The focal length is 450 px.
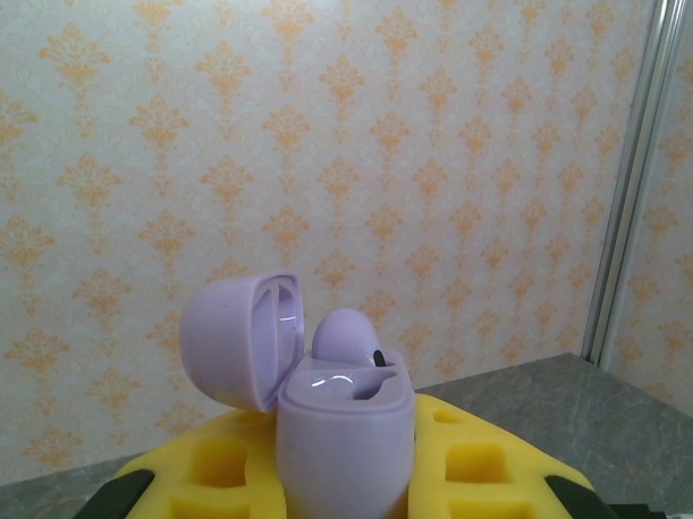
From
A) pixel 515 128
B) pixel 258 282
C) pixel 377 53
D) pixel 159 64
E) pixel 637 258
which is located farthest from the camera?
pixel 637 258

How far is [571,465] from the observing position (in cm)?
58.1

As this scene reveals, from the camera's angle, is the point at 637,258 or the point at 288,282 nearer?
the point at 288,282

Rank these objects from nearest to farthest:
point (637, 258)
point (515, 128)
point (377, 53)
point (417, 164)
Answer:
point (377, 53), point (417, 164), point (515, 128), point (637, 258)

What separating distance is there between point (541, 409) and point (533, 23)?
58.0cm

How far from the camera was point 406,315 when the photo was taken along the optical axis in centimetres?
69.1

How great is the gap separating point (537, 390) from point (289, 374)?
77.1 cm

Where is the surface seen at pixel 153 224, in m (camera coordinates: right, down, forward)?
(-0.219, -0.039, 0.503)

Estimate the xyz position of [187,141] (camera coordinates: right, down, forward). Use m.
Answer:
(-0.178, -0.132, 0.495)

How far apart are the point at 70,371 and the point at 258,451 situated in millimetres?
546

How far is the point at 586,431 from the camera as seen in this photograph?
0.650 m

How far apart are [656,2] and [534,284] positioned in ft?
1.628

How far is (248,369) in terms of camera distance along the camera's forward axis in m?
0.061

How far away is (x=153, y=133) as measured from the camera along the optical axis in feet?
1.569

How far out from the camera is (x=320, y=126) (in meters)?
0.553

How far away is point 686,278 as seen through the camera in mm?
740

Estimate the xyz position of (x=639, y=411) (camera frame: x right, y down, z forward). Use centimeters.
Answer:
(46.2, 24.1, 70.3)

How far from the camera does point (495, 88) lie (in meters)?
0.644

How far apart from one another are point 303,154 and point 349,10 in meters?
0.178

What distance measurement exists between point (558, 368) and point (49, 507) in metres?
0.797

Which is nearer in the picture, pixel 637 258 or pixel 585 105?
pixel 585 105

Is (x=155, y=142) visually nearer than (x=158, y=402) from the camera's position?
Yes

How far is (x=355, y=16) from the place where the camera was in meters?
0.533
